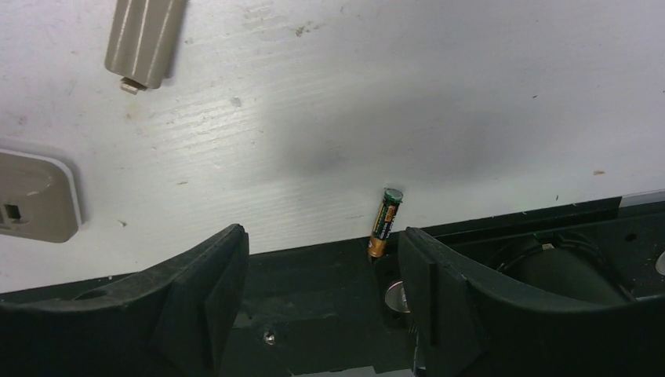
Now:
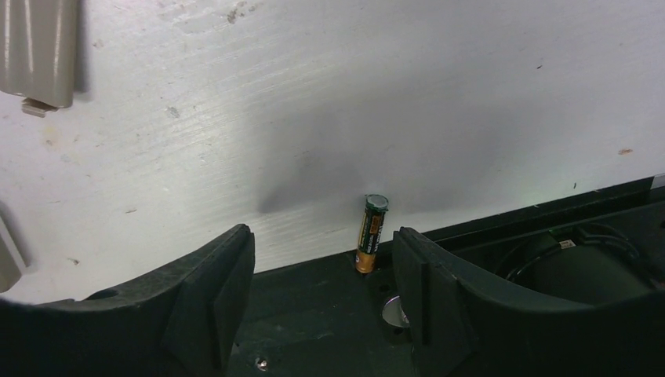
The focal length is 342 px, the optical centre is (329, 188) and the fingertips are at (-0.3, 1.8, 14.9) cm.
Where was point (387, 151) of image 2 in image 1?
[407, 152]
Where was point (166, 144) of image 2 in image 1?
[226, 128]
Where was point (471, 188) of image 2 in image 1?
[472, 191]
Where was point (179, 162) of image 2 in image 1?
[233, 144]
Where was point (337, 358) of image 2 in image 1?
[338, 339]
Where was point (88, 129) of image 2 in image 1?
[163, 109]
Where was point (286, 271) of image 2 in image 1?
[306, 251]
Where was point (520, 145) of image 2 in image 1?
[514, 159]
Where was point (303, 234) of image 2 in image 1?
[326, 218]
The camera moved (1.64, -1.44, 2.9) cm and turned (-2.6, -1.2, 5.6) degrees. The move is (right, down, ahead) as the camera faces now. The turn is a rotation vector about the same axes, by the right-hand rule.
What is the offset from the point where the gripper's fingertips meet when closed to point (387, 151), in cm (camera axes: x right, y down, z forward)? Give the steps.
Same point in image 1: (407, 152)
Lens distortion: small
Without the rotation = (407, 152) rotated by (2.6, 1.2, -5.6) degrees = (410, 128)
Disparity in x = 410 − 387 = 23 px
Pixels from centre = 410 − 329 = 81 px
Depth = (focal length × move right − pixels from centre × move ahead) / disparity = (342 × 1.64 − 81 × 2.9) / 23 = (560.88 − 234.9) / 23 = 325.98 / 23 = 14.2 cm
Right of the camera = (x − centre x) × depth / focal length = (387 − 329) × 14.2 / 342 = 2.4 cm
Down from the camera = (y − centre y) × depth / focal length = (151 − 188) × 14.2 / 342 = -1.5 cm
From the fingertips = (right, down, depth) − fingertips = (2.4, -1.5, 14.2) − (-0.3, 1.8, 14.9) = (2.7, -3.3, -0.7) cm
Between the fingers? no
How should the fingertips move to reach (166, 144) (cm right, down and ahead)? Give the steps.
Same point in image 1: (226, 128)
Lens distortion: small
Without the rotation = (226, 128) rotated by (2.6, 1.2, -5.6) degrees = (227, 122)
Disparity in x = 227 − 166 = 61 px
Pixels from centre = 227 − 329 = -102 px
Depth = (focal length × move right − pixels from centre × move ahead) / disparity = (342 × 1.64 − (-102) × 2.9) / 61 = (560.88 − (-295.8)) / 61 = 856.68 / 61 = 14.0 cm
Right of the camera = (x − centre x) × depth / focal length = (166 − 329) × 14.0 / 342 = -6.7 cm
Down from the camera = (y − centre y) × depth / focal length = (144 − 188) × 14.0 / 342 = -1.8 cm
From the fingertips = (right, down, depth) − fingertips = (-6.7, -1.8, 14.0) − (-0.3, 1.8, 14.9) = (-6.4, -3.6, -0.9) cm
Between the fingers? no
